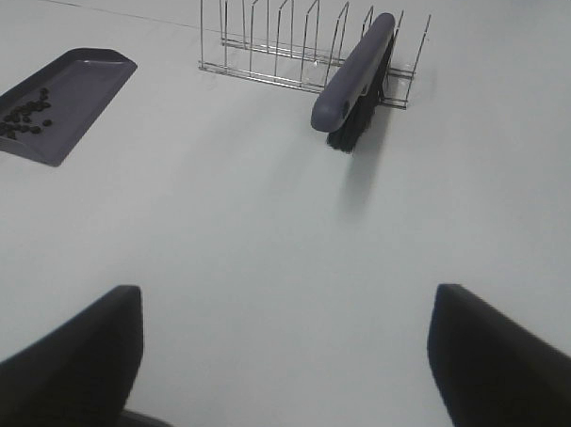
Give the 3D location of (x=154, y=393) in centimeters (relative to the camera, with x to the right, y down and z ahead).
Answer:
(-9.8, 13.4, 36.0)

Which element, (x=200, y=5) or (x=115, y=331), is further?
(x=200, y=5)

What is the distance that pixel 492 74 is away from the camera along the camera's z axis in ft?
2.271

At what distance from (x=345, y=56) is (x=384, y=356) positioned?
1.574 ft

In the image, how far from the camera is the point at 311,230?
0.473m

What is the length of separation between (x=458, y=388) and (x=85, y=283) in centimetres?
38.0

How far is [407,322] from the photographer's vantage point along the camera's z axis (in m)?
0.410

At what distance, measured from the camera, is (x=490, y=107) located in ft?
2.089

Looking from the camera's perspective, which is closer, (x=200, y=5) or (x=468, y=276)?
(x=468, y=276)

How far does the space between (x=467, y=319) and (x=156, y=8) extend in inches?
32.05

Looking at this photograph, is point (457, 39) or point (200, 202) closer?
point (200, 202)

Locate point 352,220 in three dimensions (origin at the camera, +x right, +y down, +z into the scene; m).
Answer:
(0.069, 0.007, 0.486)

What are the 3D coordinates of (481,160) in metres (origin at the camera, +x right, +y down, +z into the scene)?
(0.234, -0.064, 0.562)

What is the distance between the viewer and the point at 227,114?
23.56 inches

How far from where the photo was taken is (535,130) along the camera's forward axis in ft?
1.988

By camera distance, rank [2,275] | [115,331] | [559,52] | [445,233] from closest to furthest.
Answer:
[115,331]
[2,275]
[445,233]
[559,52]

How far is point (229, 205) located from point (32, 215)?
0.192 m

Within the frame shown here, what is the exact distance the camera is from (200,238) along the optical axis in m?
0.460

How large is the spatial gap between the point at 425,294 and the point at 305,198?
0.510 ft

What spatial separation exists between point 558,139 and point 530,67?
176 millimetres

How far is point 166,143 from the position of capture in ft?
1.816

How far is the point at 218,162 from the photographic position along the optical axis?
536mm

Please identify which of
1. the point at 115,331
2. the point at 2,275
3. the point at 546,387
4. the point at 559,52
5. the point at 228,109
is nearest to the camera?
the point at 546,387
